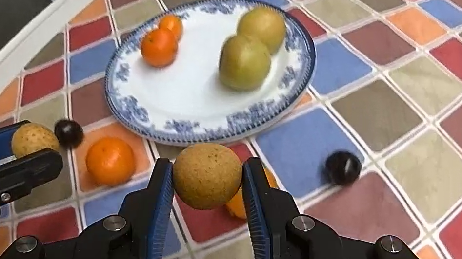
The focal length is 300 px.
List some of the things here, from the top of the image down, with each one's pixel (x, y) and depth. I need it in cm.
orange tangerine: [172, 23]; 33.3 cm
green pear: [266, 25]; 27.6 cm
orange tangerine: [159, 47]; 30.1 cm
green pear: [245, 63]; 24.7 cm
orange tangerine: [110, 160]; 21.3 cm
dark round fruit: [342, 168]; 18.4 cm

